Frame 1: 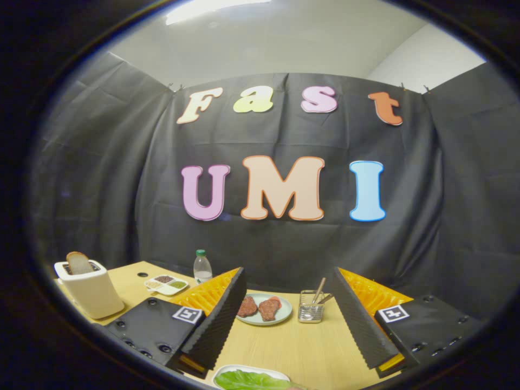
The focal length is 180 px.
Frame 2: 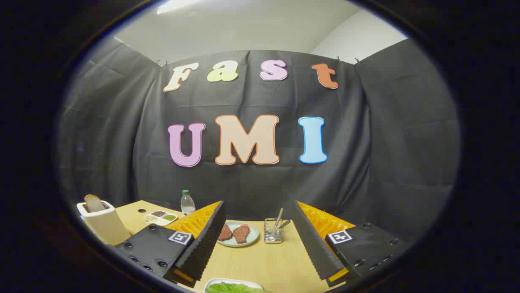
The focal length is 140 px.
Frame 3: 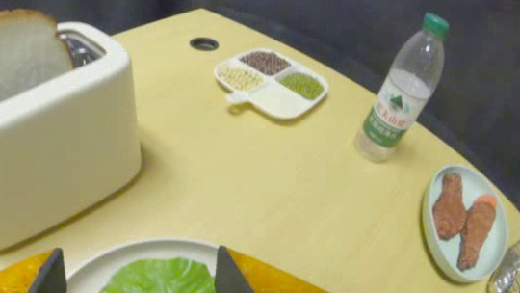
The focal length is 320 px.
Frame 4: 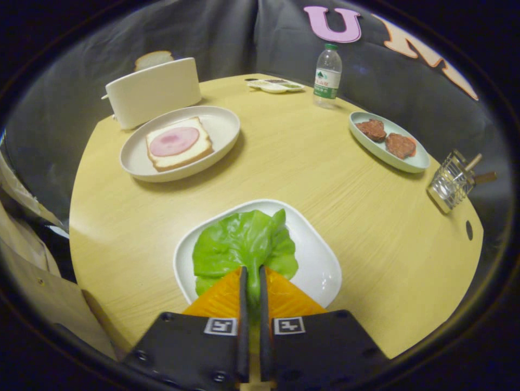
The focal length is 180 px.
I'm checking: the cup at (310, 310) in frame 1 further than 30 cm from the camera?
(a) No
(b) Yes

(b) Yes

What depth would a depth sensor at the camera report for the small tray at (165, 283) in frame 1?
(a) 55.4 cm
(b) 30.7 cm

(a) 55.4 cm

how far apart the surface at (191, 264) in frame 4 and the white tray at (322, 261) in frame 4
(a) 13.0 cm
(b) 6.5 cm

(a) 13.0 cm

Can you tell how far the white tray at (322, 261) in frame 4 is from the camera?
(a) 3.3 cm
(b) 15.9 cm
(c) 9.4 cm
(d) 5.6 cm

(b) 15.9 cm

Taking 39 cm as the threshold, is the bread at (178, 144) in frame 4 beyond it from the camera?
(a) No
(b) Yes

(a) No

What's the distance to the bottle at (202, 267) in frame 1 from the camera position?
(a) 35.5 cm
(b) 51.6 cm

(b) 51.6 cm

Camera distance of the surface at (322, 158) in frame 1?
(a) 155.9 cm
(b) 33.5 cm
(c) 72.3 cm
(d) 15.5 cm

(c) 72.3 cm

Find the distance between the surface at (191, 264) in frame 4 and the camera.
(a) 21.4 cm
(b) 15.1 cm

(b) 15.1 cm

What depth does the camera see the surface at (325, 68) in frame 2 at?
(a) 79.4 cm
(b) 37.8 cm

(a) 79.4 cm

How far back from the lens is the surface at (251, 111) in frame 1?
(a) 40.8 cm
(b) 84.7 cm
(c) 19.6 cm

(b) 84.7 cm

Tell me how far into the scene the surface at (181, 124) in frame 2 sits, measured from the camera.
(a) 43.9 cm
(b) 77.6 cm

(b) 77.6 cm

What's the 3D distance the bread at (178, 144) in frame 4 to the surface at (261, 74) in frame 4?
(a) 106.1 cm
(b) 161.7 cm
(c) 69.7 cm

(c) 69.7 cm

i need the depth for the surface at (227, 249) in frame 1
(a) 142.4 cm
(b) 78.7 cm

(b) 78.7 cm

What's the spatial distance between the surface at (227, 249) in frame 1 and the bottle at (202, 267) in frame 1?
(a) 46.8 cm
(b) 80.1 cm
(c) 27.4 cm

(c) 27.4 cm

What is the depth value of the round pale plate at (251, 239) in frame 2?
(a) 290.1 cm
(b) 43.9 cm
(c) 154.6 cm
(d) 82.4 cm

(b) 43.9 cm

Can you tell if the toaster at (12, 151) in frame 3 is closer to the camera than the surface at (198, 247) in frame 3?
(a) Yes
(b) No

(a) Yes

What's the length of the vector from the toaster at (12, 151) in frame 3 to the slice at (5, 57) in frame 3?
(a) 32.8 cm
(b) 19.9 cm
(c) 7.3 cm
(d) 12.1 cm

(c) 7.3 cm

